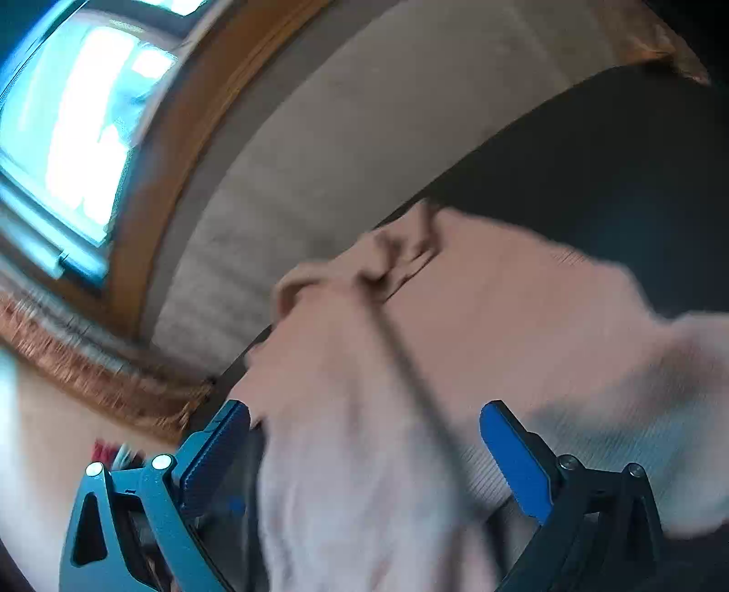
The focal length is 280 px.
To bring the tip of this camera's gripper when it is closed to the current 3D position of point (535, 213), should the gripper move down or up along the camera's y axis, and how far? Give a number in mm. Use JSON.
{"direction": "up", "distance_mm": 137}

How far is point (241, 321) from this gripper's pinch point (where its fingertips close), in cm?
56.7

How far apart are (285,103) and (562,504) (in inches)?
17.38

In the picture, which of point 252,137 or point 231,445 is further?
point 252,137

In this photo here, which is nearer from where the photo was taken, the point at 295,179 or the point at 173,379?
the point at 295,179

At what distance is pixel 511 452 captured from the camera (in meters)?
0.079

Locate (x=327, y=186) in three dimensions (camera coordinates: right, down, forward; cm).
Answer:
(-5.6, -19.6, 39.5)

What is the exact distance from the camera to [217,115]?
0.954ft

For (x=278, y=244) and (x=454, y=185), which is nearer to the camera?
(x=454, y=185)

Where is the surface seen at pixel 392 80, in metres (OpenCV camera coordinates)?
(0.037, -0.298, 0.263)

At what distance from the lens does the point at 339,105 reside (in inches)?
11.59

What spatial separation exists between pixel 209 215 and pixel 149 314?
365 millimetres

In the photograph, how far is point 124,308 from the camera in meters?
0.549

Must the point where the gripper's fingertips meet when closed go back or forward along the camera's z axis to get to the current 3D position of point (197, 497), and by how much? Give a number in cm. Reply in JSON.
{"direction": "back", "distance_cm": 7.1}

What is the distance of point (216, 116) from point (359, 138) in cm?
21.7

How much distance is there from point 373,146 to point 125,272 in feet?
1.995

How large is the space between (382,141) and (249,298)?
0.416 m

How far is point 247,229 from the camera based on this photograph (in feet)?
1.491

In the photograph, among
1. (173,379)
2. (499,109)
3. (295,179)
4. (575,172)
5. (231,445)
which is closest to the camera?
(231,445)

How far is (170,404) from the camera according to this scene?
0.742 meters

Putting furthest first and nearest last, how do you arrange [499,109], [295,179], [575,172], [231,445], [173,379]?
[173,379] → [295,179] → [499,109] → [575,172] → [231,445]

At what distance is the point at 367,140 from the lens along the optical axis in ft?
1.102

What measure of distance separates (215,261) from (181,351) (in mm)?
349

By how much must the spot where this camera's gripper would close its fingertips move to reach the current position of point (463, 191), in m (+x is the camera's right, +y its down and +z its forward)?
(0.130, -0.199, 0.198)

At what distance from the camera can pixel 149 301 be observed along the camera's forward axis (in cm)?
55.0

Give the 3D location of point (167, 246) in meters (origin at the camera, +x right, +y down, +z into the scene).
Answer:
(-0.400, -0.141, 0.459)

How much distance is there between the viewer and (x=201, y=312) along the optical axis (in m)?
0.589
